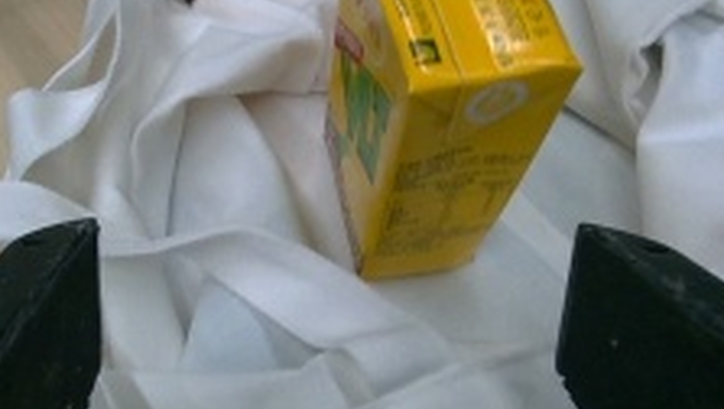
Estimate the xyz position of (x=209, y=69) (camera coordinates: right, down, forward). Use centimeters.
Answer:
(-5.2, -4.6, 23.5)

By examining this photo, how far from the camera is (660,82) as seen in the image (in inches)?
9.85

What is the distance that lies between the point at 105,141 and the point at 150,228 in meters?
0.03

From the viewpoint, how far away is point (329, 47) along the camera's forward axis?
265 millimetres

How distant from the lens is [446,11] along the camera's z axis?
166mm

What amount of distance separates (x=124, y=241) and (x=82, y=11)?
0.483 ft

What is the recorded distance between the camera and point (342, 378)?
0.18 m

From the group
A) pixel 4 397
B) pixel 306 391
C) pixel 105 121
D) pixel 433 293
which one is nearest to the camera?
pixel 4 397

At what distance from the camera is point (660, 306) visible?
84 millimetres

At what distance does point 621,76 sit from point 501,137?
92mm

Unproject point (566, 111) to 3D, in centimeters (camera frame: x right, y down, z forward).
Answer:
(8.1, -3.7, 30.1)

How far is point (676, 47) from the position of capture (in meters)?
0.25

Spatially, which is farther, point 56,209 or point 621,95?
point 621,95

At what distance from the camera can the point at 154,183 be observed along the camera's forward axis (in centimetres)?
23.3

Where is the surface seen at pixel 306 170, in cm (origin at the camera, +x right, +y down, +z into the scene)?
(-2.2, -1.3, 26.7)

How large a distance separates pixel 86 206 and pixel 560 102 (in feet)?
0.45

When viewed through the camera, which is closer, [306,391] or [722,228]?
[306,391]

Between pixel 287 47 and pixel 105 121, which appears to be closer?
pixel 105 121

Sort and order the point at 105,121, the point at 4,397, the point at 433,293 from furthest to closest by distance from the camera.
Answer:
the point at 433,293 > the point at 105,121 > the point at 4,397

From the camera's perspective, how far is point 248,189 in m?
0.23

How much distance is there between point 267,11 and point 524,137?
12.0 centimetres

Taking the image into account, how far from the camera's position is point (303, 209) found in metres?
0.26
